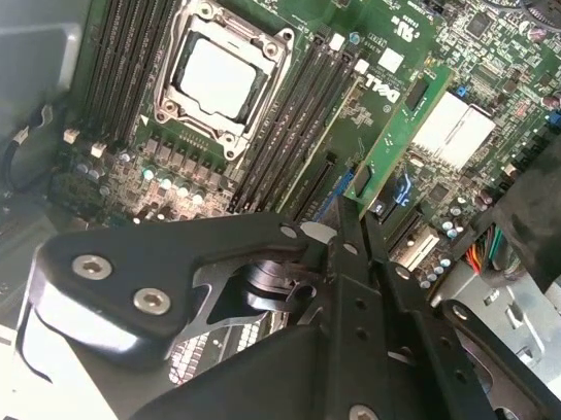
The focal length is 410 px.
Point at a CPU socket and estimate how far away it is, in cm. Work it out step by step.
Position in the image: (225, 69)
Opposite edges: (165, 61), (273, 99)
Span in pixels = sqrt((273 - 165)^2 + (99 - 61)^2) = 114 px
Real span: about 7.6 cm
Depth = focal length * real span / span in pixels = 410 * 7.6 / 114 = 27.3 cm
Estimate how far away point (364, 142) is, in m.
0.302
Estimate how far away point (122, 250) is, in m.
0.082
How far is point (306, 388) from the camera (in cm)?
7.6
